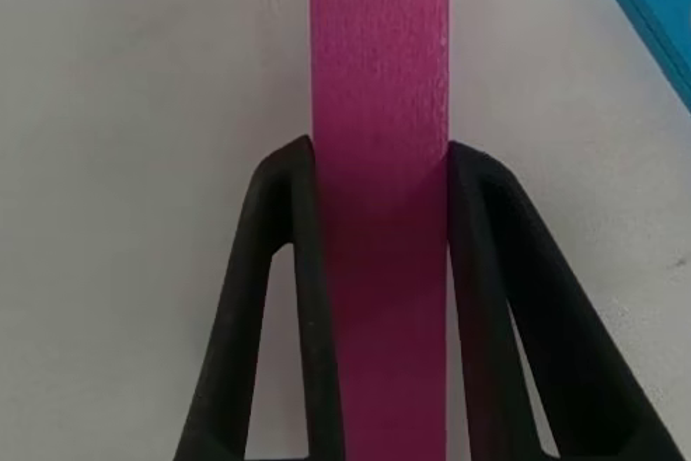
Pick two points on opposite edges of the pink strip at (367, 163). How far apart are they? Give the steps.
Physical size: about 1.7 cm
Opposite edges: (317, 163), (446, 163)
Size in pixels = 446 - 317 = 129 px
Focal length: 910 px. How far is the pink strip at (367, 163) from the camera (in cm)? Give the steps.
Distance from the camera = focal length * physical size / size in pixels = 910 * 1.7 / 129 = 12.0 cm
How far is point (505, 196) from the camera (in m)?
0.113
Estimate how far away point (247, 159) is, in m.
0.141
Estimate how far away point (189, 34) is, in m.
0.142
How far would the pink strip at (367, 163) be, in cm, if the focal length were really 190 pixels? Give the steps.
Distance from the camera = focal length * physical size / size in pixels = 190 * 1.7 / 129 = 2.5 cm
